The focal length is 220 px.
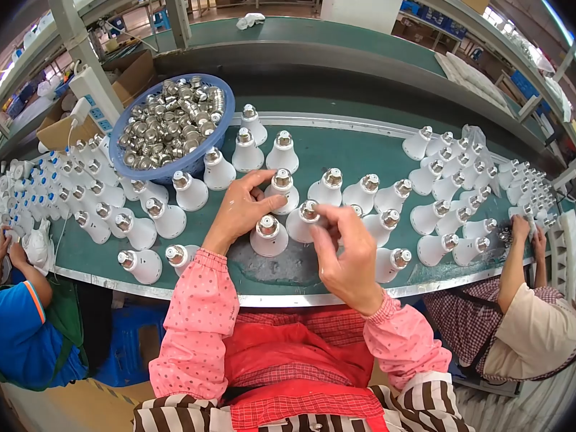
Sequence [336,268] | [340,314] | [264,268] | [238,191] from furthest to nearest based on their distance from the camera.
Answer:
[340,314] → [264,268] → [238,191] → [336,268]

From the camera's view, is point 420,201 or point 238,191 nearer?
point 238,191

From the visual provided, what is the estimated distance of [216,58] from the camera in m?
0.559

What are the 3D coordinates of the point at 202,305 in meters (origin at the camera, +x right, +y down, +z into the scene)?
(-0.121, 0.126, 0.277)

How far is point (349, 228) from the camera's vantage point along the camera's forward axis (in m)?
0.234

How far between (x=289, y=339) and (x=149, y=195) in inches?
16.85

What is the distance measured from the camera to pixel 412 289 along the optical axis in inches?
14.23

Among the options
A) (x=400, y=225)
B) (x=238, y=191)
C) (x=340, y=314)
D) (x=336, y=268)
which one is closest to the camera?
(x=336, y=268)

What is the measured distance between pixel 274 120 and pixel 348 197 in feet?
0.832

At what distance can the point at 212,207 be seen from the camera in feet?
1.321

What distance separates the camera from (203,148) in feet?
1.104

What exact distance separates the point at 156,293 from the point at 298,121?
474 millimetres

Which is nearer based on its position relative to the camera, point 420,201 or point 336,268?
point 336,268

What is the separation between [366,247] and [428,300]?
0.695 metres

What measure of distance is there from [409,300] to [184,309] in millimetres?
896

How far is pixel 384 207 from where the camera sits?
0.395m

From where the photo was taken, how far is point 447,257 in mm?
386

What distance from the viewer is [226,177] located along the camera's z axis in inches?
15.91

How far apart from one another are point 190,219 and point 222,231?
12.7 centimetres

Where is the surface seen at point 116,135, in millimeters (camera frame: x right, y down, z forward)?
(-367, -175, 343)

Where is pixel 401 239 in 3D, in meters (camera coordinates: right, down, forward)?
(0.231, 0.047, 0.408)

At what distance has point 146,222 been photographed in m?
0.360

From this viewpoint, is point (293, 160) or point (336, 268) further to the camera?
point (293, 160)
